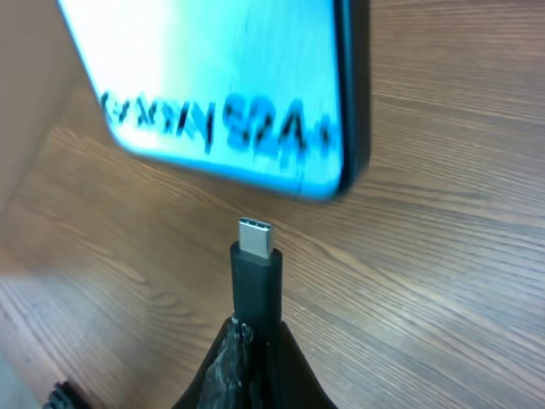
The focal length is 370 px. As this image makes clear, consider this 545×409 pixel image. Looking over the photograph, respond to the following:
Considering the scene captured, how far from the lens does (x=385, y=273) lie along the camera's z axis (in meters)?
0.42

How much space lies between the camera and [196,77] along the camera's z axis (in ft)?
0.23

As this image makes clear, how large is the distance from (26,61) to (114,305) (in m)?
0.54

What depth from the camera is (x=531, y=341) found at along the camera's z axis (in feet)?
1.15

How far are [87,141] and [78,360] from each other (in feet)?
1.36

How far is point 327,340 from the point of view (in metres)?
0.43

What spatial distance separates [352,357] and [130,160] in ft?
1.64

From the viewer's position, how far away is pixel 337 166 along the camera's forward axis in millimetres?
62

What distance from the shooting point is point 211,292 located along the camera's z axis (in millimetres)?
513

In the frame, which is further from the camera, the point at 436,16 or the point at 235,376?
the point at 436,16

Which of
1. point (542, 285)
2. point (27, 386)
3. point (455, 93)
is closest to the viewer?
point (542, 285)

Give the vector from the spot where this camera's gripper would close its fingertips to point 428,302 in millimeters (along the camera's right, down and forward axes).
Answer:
(169, 71, 301)

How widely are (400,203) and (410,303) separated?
115 millimetres

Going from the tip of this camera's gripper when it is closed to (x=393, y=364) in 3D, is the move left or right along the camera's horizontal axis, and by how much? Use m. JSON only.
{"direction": "right", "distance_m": 0.130}

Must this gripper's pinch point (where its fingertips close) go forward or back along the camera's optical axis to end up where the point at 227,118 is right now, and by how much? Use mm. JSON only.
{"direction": "back", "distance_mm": 23}

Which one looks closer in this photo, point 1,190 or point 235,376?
point 235,376

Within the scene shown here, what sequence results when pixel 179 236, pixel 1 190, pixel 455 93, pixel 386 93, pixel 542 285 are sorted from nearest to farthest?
pixel 542 285, pixel 455 93, pixel 386 93, pixel 179 236, pixel 1 190

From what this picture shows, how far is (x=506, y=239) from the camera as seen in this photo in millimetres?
383

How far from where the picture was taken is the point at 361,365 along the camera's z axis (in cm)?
40.5

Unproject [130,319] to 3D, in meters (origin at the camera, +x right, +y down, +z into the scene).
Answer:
(-0.219, 0.177, 0.560)

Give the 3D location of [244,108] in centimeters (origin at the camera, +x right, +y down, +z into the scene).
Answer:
(-0.5, -1.8, 6.8)

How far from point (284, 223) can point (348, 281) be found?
4.50 inches

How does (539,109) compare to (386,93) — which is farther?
(386,93)

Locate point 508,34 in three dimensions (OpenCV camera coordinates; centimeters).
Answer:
(28.4, -20.5, 44.4)

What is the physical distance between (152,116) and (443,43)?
1.638 feet

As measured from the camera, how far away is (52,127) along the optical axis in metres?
0.81

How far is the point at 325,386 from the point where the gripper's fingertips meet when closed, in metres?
0.37
